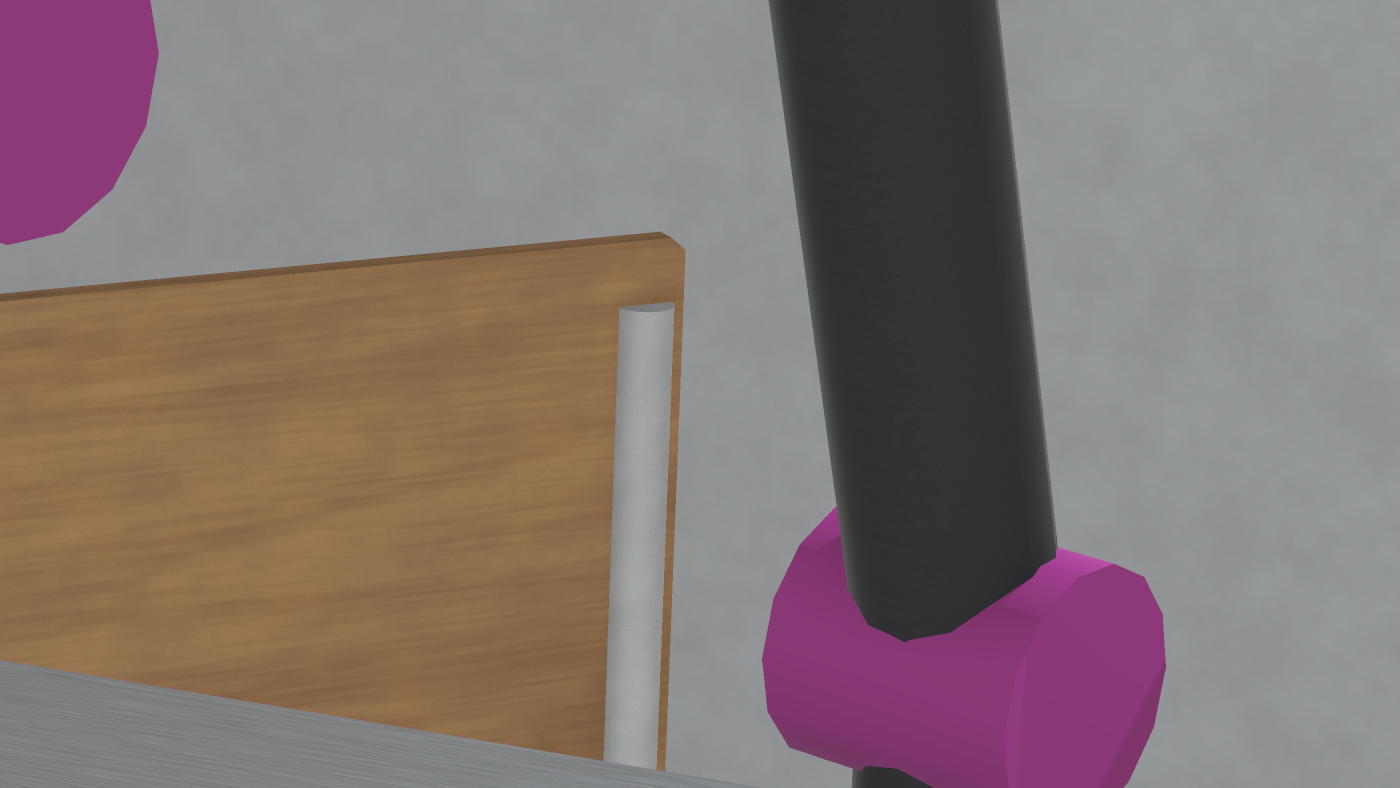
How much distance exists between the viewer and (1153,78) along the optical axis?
136.25 inches

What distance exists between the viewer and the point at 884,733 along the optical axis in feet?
3.462

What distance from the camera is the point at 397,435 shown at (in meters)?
2.261

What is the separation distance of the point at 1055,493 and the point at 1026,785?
8.313ft

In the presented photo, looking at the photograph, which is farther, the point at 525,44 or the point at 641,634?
the point at 525,44

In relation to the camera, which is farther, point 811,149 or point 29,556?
point 29,556

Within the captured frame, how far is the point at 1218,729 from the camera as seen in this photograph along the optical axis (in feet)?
11.742

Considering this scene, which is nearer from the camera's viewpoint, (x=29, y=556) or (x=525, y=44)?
(x=29, y=556)

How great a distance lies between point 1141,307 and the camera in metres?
3.510

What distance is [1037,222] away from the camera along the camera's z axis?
3517 mm

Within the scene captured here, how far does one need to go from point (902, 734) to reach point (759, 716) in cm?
264.8

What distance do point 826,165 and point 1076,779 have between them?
155mm

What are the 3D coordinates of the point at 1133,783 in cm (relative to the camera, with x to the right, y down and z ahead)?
(32.2, 28.9, 361.2)

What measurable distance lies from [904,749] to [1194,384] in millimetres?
2481

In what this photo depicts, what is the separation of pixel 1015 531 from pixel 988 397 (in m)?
0.034

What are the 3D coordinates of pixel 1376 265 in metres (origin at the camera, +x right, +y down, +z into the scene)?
(0.479, -0.091, 3.446)

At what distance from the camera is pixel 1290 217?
345.6 centimetres

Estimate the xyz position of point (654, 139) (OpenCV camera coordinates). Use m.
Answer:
(-0.034, -0.188, 3.595)

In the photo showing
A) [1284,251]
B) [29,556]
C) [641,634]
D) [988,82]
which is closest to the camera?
[988,82]

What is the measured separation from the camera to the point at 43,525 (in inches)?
86.31

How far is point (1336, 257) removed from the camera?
345.4cm

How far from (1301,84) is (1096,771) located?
240.6 cm

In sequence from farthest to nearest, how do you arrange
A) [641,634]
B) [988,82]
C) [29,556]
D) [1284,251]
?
[1284,251], [641,634], [29,556], [988,82]
